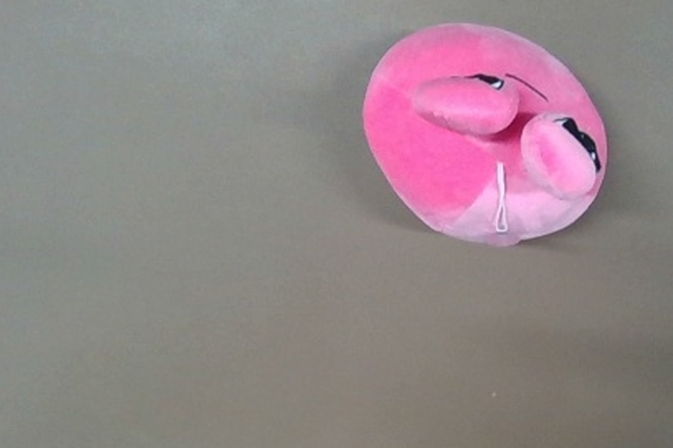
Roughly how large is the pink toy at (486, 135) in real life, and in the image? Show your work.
Physical size ≈ 17.0 cm
Opposite edges: (426, 28), (542, 234)
Apparent size = √((542 − 426)² + (234 − 28)²) = 236 px
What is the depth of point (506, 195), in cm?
43.4
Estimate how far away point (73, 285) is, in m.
0.614
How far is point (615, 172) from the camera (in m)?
0.549
